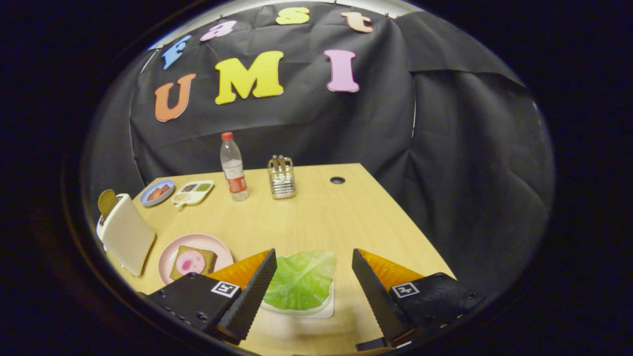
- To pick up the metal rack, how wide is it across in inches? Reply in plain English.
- I'd put it at 3.0 inches.
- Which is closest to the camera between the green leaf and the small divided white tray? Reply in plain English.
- Pretty sure it's the green leaf.
